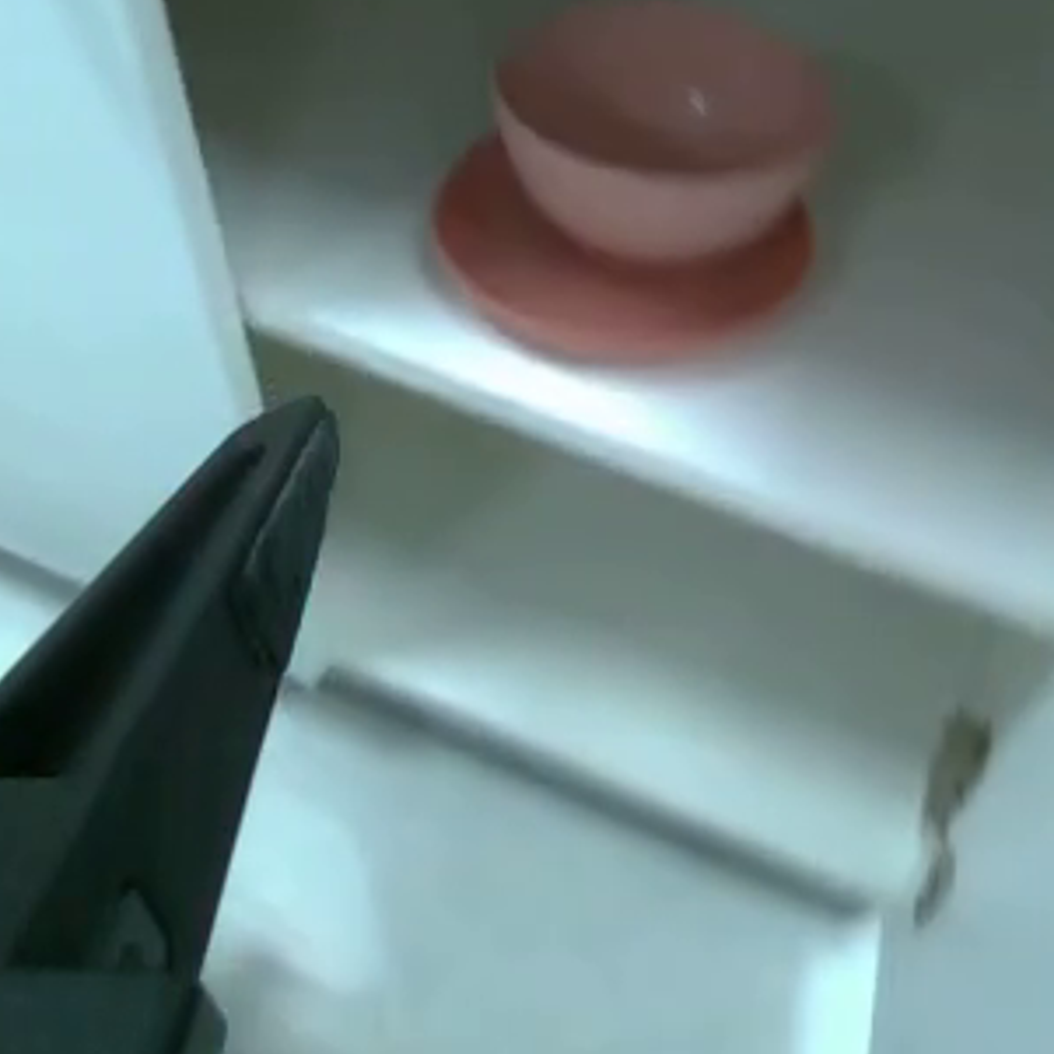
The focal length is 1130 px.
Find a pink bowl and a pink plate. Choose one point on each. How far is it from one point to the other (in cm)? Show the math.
Pink bowl: at (660, 106), depth: about 51.0 cm
Pink plate: at (590, 306), depth: about 46.1 cm
Gap in the image plane: about 10.1 cm
Depth gap = 51.0 - 46.1 = 4.9 cm
Straight-line distance = sqrt(gap in the image plane^2 + depth gap^2) = sqrt(10.1^2 + 4.9^2) = 11.2 cm
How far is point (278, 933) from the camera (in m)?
0.691
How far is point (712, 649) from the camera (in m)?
0.693
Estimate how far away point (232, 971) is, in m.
0.674
